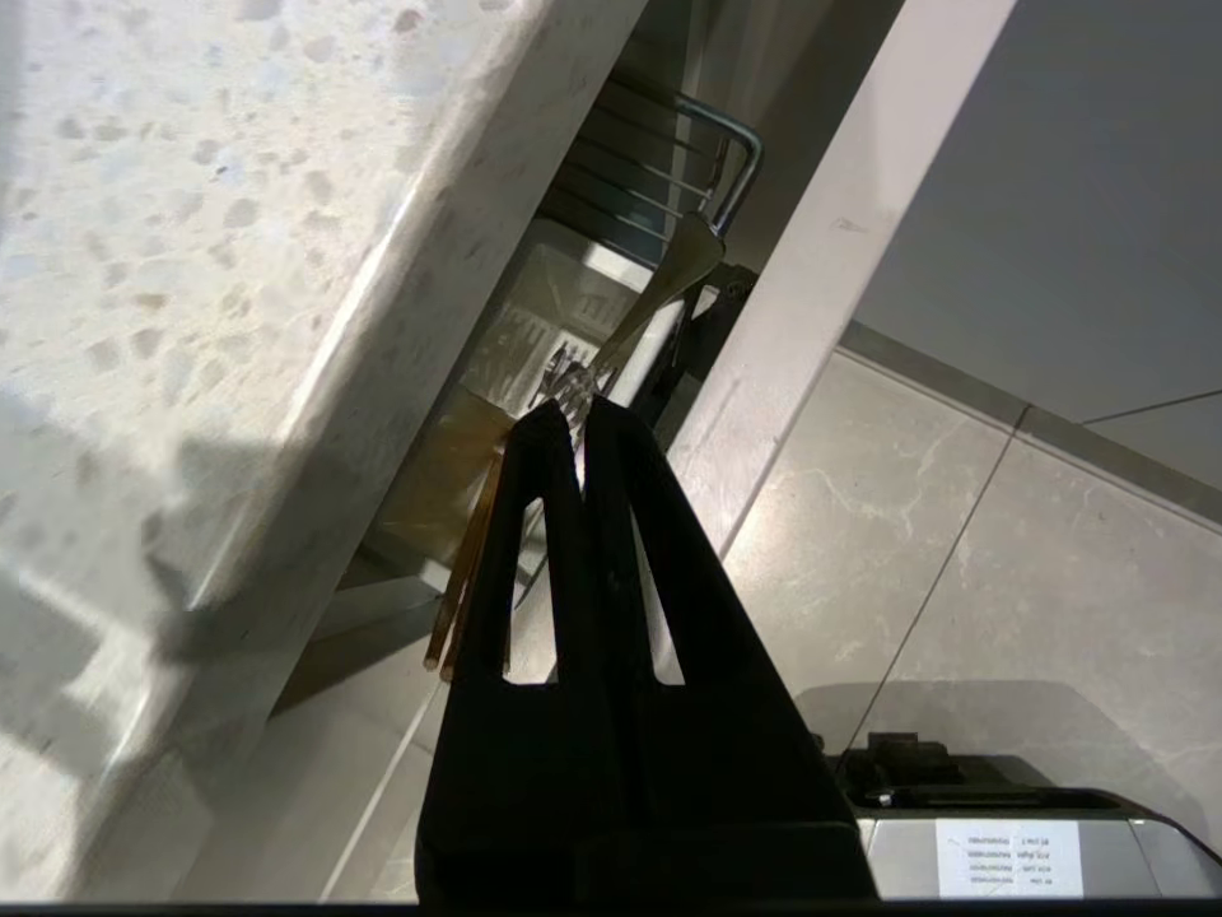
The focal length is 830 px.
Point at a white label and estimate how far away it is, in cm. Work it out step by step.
Location: (1008, 857)
Opposite edges: (937, 859), (1080, 857)
Size in the image = sqrt((1080 - 937)^2 + (859 - 857)^2) = 143 px
True size: about 9.9 cm
Depth = focal length * true size / size in the image = 830 * 9.9 / 143 = 57.5 cm
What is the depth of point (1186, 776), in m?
0.822
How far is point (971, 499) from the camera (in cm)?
87.8
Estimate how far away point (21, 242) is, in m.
0.116
